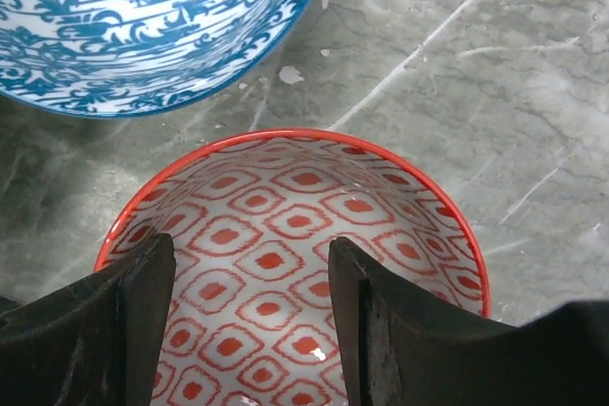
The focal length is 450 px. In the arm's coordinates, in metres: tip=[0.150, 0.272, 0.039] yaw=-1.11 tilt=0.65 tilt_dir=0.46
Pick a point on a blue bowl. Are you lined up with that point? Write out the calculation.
Blue bowl: pixel (113, 3)
Where the gripper would land if lowered straight down: (259, 230)
Offset right in the image ≈ -0.049 m
Offset up in the image ≈ 0.078 m
Image right, in the arm's axes = (cos(yaw), sin(yaw)) = (cos(-1.11), sin(-1.11)) = (0.445, -0.896)
Image up, in the arm's axes = (-sin(yaw), cos(yaw)) = (0.896, 0.445)
Move = offset right · image right + offset up · image up = -0.049 · (0.445, -0.896) + 0.078 · (0.896, 0.445) = (0.048, 0.079) m
Target = tip + move = (0.150, 0.272) + (0.048, 0.079) = (0.198, 0.351) m
Distance to move = √(0.048² + 0.079²) = 0.092 m
Lined up (within 0.02 m)? 0.092 ≥ 0.02, so no
